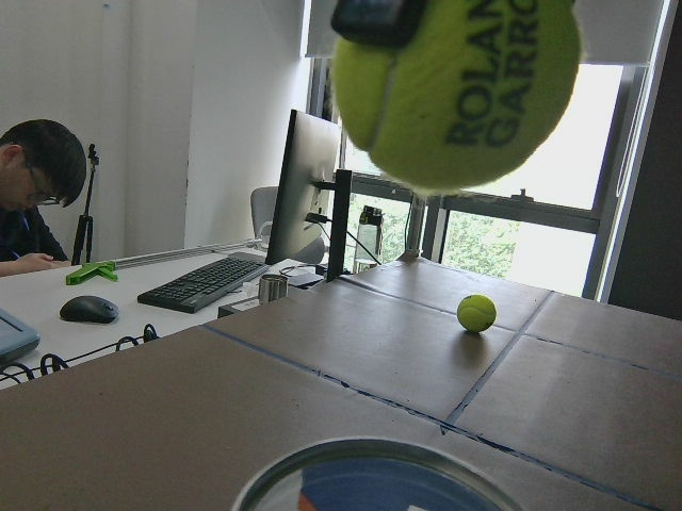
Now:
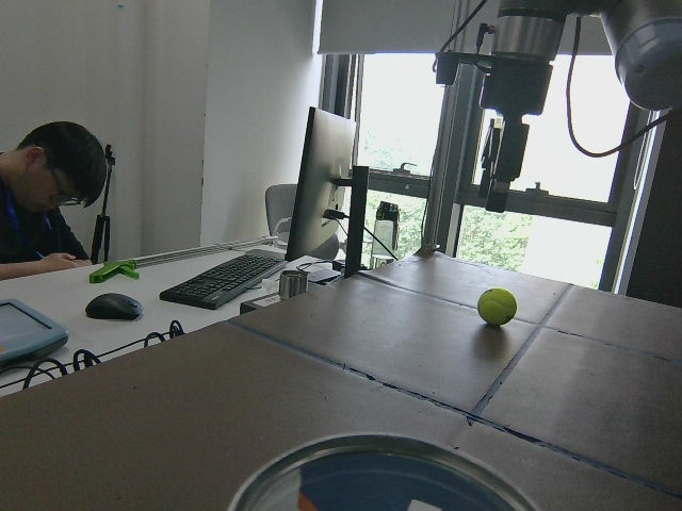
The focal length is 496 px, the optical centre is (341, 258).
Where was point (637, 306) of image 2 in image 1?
[617, 313]
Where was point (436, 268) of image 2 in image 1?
[418, 274]
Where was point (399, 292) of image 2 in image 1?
[379, 297]
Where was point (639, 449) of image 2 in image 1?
[613, 459]
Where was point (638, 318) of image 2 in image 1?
[617, 326]
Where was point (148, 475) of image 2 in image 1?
[108, 485]
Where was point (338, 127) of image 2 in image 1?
[321, 130]
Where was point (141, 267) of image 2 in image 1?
[120, 269]
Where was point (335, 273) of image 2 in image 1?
[317, 277]
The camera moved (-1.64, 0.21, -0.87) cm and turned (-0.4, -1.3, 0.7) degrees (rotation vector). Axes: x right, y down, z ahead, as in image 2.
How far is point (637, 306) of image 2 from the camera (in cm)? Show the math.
Match in image 1: (617, 313)
Lens distortion: small
Without the rotation = (617, 313) rotated by (0.4, 1.3, -0.7) degrees = (632, 307)
Shift in x = 632 - 637 = -5 px, too small to triangulate
Depth ≈ 110.0 cm
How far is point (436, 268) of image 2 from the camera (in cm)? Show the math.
Match in image 1: (418, 274)
Lens distortion: small
Without the rotation = (418, 274) rotated by (0.4, 1.3, -0.7) degrees = (430, 270)
Shift in x = 430 - 436 = -6 px, too small to triangulate
Depth ≈ 125.1 cm
